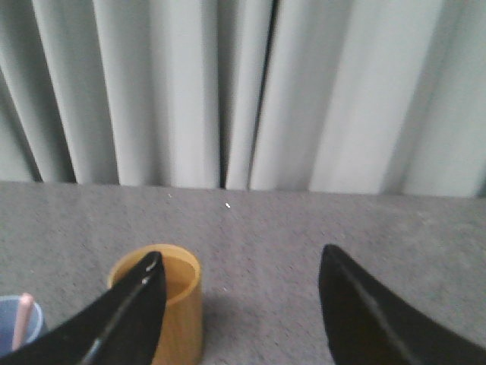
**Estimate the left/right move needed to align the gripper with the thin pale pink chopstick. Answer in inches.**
I'd say 6.8in left.

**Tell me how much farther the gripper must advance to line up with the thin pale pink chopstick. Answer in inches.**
About 5.6in along the axis.

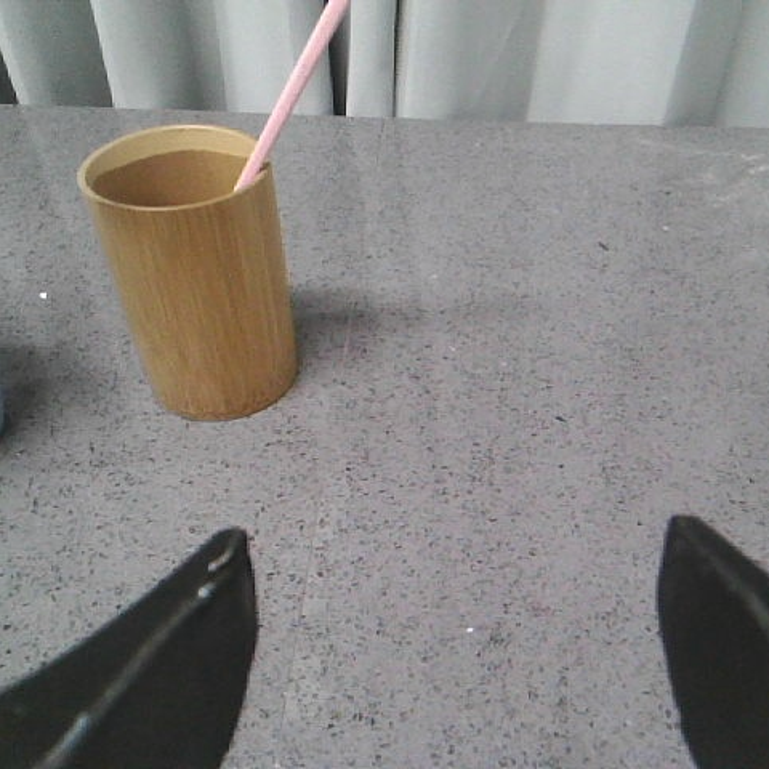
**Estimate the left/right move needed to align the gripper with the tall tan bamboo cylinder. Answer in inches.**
I'd say 4.6in left.

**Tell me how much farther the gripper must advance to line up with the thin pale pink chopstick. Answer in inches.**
About 10.4in along the axis.

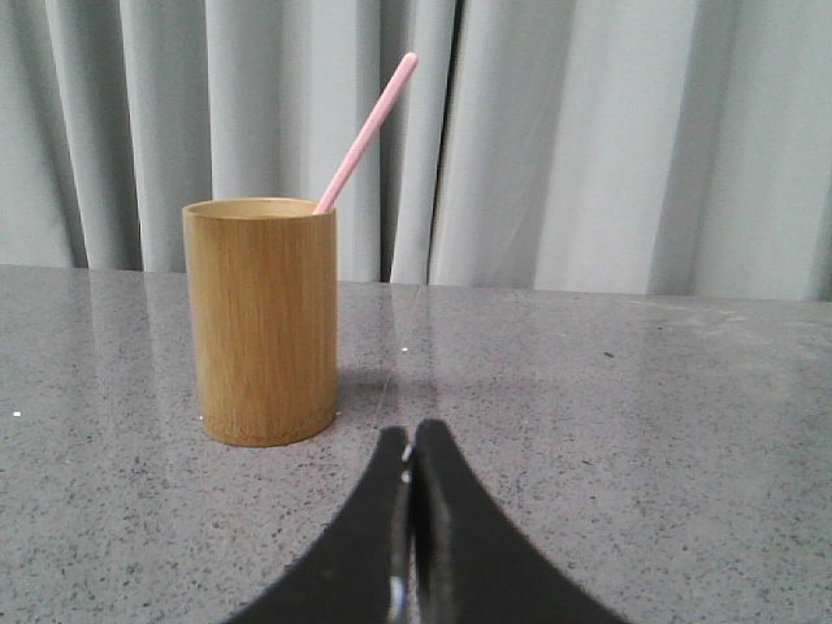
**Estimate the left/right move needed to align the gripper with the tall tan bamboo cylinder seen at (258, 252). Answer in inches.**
I'd say 3.2in left.

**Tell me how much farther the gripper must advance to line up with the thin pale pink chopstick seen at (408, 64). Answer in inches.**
About 9.8in along the axis.

